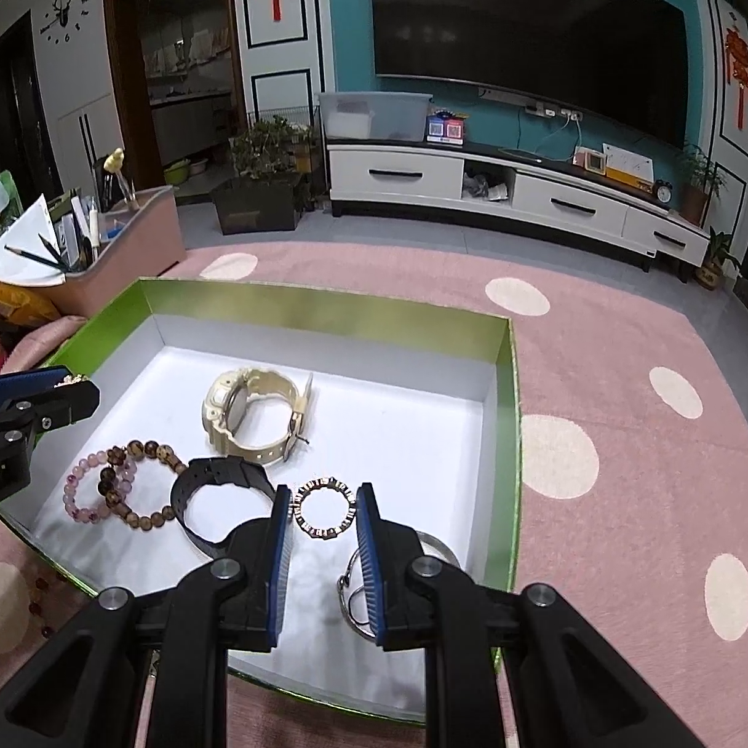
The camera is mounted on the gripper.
Compared with panning left, does panning the camera right carry less or more chance of the cream watch blocking the middle of the view?
=> less
Cropping away the half of the image without the cream watch, which half would be kept, left or right?
=> left
